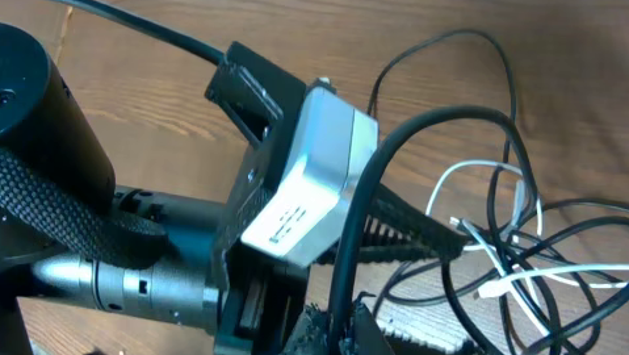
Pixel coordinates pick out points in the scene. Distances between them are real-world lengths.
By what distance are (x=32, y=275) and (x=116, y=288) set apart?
0.036 m

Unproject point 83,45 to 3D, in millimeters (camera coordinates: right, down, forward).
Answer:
(-464, -265, 865)

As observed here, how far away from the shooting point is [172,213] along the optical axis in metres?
0.182

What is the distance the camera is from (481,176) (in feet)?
1.409

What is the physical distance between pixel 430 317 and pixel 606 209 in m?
0.193

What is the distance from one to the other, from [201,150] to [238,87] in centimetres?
52.2

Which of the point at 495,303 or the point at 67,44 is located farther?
the point at 67,44

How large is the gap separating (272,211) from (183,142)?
1.896ft

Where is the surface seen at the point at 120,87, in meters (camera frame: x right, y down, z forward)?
(-0.351, -0.162, 0.777)

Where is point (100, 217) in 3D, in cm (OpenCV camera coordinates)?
(-7.5, 1.4, 14.9)

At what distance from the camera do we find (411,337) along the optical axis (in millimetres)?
442

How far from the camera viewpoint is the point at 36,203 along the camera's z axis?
129mm

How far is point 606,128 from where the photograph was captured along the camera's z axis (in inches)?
14.89

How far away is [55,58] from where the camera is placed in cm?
90.6

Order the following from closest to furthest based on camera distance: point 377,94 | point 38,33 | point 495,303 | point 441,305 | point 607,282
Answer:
1. point 607,282
2. point 495,303
3. point 441,305
4. point 377,94
5. point 38,33

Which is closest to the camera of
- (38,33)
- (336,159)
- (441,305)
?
(336,159)

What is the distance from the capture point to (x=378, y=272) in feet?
1.548

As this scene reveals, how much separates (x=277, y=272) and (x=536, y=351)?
30.9 cm

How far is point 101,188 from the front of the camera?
153mm

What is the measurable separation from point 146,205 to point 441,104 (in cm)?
35.9

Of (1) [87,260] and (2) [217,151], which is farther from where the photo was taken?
(2) [217,151]

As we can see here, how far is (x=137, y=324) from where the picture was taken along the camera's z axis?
66.7 centimetres

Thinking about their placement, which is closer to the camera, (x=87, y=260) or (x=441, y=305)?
(x=87, y=260)
